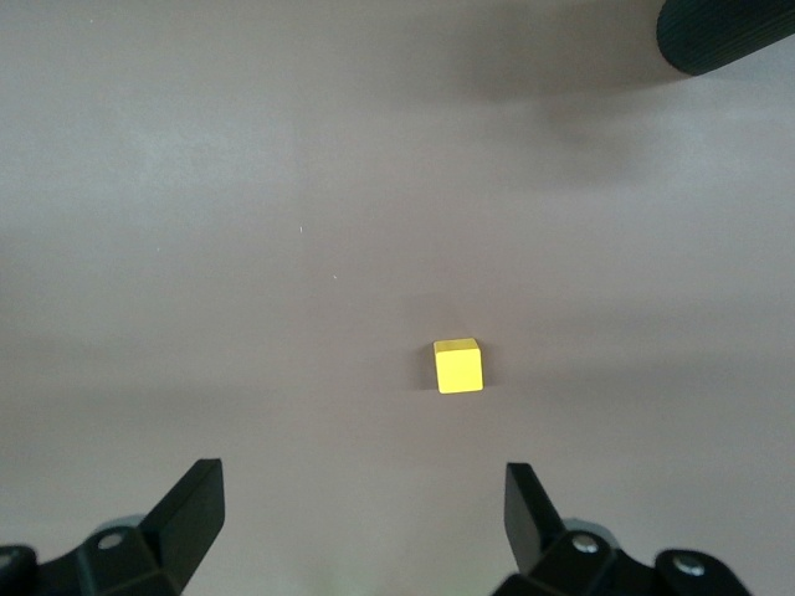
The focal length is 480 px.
is the yellow block more right than the gripper fingers
yes

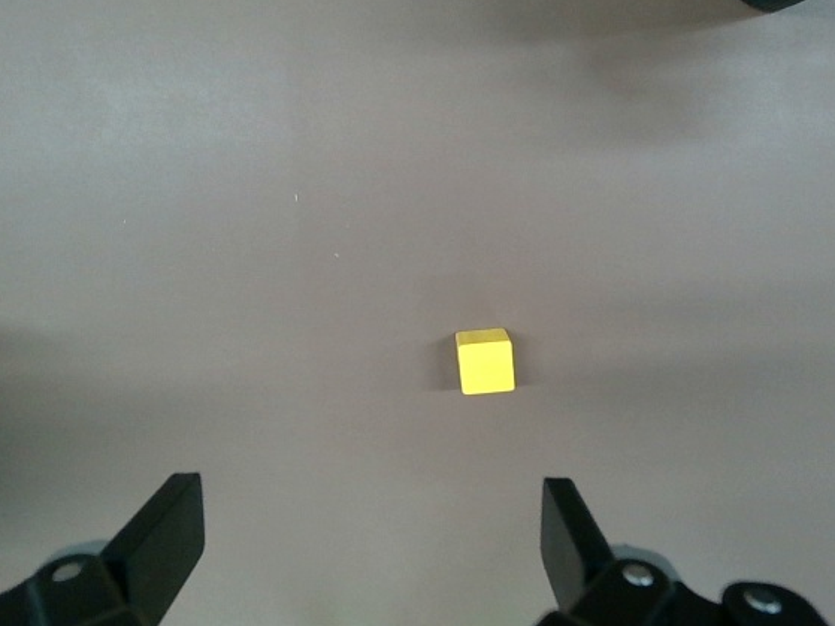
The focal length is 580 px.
is the yellow block more right than the gripper fingers
yes

